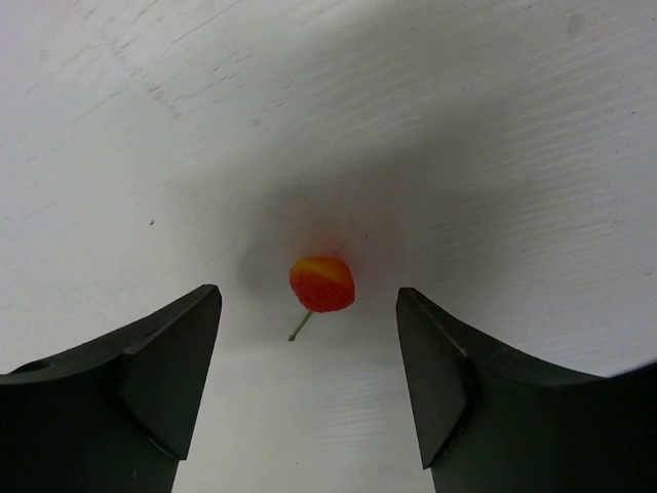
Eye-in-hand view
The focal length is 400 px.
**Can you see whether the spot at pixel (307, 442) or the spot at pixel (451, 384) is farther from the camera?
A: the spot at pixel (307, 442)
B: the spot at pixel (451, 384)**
A

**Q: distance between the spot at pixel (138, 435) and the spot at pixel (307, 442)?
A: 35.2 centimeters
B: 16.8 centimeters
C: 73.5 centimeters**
B

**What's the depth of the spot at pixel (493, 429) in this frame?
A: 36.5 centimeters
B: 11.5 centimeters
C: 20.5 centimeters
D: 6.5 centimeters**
D

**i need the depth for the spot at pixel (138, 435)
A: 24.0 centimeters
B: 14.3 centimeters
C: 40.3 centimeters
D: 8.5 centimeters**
D

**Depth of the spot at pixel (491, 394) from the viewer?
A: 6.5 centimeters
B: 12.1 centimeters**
A

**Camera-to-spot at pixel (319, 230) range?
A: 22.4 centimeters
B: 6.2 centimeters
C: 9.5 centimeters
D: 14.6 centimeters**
D

